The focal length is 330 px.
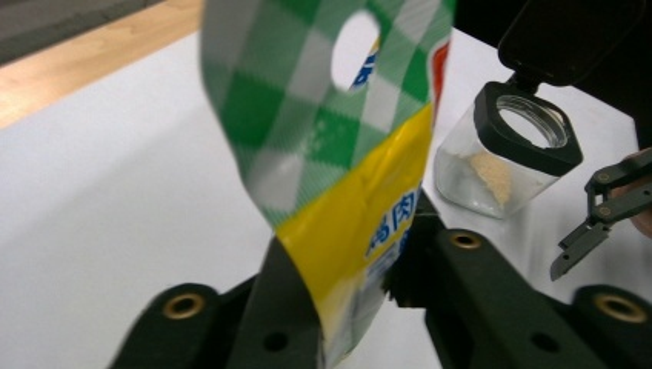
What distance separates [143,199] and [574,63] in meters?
0.332

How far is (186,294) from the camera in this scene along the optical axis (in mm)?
63

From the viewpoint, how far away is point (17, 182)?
0.204 metres

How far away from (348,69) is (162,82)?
0.188 m

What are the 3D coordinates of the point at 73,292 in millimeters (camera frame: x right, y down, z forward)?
(-135, 58, 177)

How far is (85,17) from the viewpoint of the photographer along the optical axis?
1.327 meters

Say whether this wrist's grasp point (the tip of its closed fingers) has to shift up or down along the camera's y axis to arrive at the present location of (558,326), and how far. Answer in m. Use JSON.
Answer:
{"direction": "down", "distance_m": 0.020}

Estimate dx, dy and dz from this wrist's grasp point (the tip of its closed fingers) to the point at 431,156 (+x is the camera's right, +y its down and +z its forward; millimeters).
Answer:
(91, -30, 209)

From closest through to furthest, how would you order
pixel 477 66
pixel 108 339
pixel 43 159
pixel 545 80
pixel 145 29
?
pixel 108 339 → pixel 43 159 → pixel 545 80 → pixel 145 29 → pixel 477 66

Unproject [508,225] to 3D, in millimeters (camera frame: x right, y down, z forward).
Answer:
(161, 36, 294)

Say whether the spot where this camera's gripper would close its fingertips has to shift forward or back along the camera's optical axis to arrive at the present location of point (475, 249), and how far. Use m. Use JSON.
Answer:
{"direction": "back", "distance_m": 0.040}

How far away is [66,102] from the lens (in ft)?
0.812

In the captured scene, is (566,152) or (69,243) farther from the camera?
(566,152)

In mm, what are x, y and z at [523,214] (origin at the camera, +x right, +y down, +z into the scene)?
(182, 27, 306)

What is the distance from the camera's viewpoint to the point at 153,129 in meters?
0.253

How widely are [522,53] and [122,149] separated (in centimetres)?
31.1

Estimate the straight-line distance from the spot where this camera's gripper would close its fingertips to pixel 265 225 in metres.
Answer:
0.132

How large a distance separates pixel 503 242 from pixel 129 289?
0.277m

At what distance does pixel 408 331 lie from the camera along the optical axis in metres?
0.214

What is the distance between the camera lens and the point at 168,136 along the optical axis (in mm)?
253

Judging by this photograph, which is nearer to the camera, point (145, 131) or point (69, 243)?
point (69, 243)

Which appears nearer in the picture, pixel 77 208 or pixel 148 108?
pixel 77 208

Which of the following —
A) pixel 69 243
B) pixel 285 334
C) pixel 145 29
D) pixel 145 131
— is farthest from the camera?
pixel 145 29

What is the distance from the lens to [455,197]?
0.283 meters

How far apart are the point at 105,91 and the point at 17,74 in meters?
0.081

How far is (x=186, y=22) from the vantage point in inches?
14.75

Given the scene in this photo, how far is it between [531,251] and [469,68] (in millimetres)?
262
